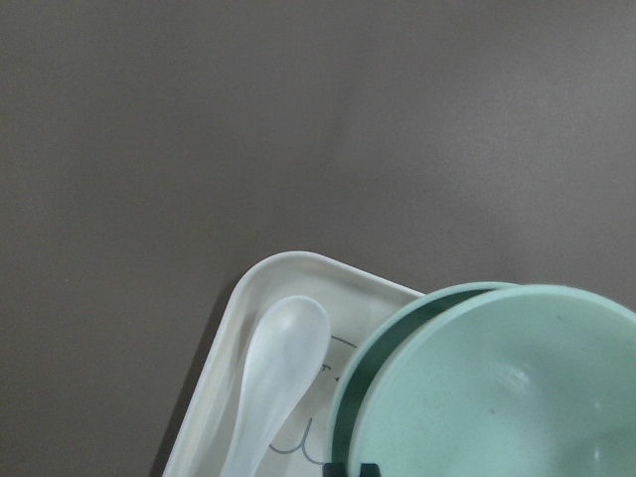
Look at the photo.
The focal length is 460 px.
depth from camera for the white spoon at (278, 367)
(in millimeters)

The camera sees the white spoon at (278, 367) at a depth of 223 mm.

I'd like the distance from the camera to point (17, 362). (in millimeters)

The distance between the lens and point (17, 362) is 222 mm.

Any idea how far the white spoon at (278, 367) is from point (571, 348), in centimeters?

In the real scene, the white spoon at (278, 367) and point (571, 348) are separated by 12.8 cm, point to point.

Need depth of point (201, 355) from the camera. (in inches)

In this image, the depth of point (201, 355) is roughly 9.1 in.

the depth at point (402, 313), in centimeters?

The estimated depth of point (402, 313) from the camera is 20.0 cm.

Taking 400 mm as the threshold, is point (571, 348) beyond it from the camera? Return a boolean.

False

